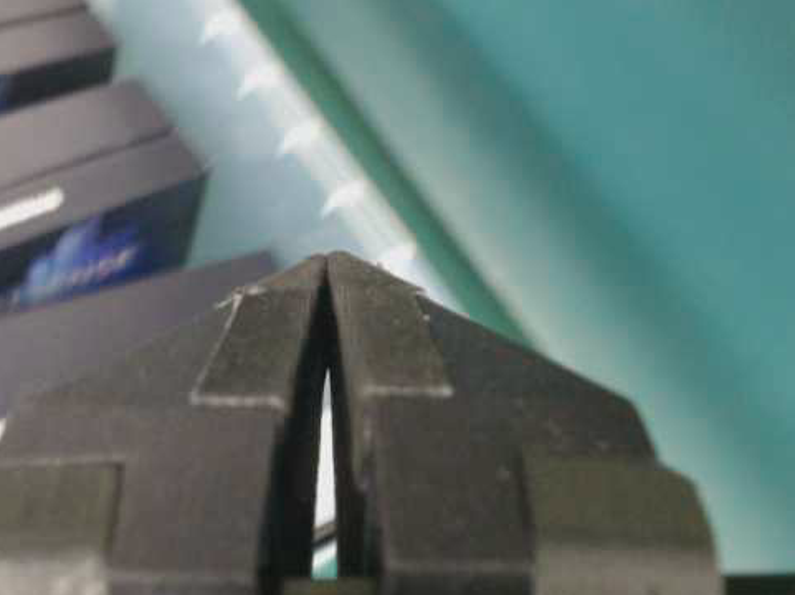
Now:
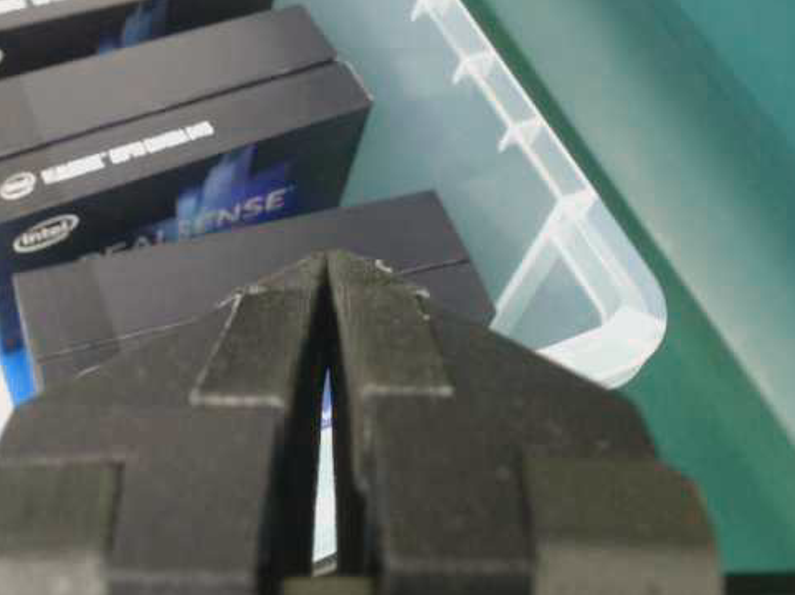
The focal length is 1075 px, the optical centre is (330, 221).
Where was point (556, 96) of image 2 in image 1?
[385, 144]
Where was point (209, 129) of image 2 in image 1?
[53, 203]
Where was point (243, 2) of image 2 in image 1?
[82, 77]
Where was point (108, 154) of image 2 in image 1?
out of view
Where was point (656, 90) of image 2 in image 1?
[475, 136]
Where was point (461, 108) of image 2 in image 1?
[290, 173]
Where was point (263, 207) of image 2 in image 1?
[112, 271]
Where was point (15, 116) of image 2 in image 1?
out of view
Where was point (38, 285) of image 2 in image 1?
out of view
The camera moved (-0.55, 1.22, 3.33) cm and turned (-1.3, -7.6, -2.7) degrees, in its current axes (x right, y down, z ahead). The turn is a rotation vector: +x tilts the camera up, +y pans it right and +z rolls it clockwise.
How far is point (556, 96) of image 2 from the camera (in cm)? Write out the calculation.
In image 1: (385, 144)
Lens distortion: small
Without the rotation = (385, 144) rotated by (1.3, 7.6, 2.7) degrees = (534, 124)
Parallax in y = 124 − 96 = 28 px
Pixels from centre = 124 − 221 = -97 px
Depth = (focal length × move down − pixels from centre × move ahead) ÷ parallax = (1075 × 1.22 − (-97) × 3.33) ÷ 28 = (1311.5 − (-323.01)) ÷ 28 = 1634.51 ÷ 28 = 58.4 cm
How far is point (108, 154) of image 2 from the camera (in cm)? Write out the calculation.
In image 1: out of view, so can't triangulate
Depth ≈ 36.3 cm
